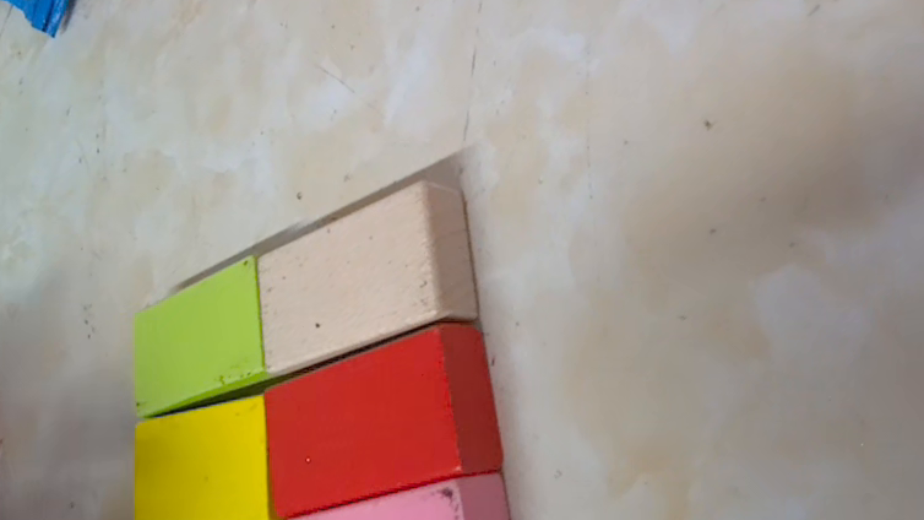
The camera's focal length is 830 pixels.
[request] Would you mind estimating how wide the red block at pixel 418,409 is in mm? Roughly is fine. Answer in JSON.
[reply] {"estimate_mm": 30}
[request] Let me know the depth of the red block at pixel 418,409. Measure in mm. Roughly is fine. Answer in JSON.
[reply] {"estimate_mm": 181}
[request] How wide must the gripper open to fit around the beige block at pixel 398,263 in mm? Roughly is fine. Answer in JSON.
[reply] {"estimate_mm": 31}
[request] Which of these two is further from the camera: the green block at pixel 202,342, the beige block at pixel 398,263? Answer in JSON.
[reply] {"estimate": "green block"}
